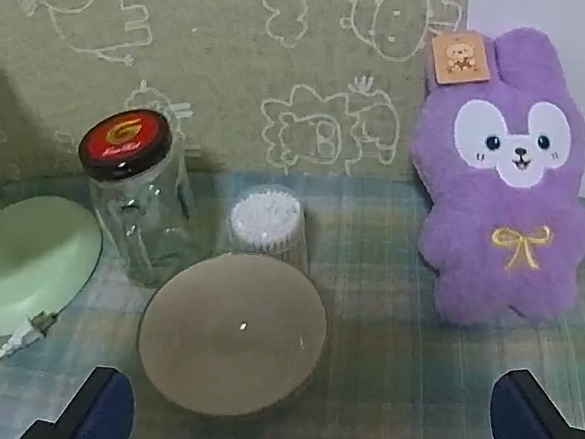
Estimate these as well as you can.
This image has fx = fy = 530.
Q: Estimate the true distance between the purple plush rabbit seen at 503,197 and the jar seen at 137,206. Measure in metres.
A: 0.256
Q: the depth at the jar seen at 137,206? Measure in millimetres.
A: 360
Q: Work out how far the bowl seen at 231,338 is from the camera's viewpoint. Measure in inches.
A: 14.5
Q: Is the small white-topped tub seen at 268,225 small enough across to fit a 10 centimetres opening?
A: yes
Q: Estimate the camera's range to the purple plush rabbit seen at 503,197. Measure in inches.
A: 13.6
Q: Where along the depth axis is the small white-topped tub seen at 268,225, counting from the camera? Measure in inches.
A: 15.1
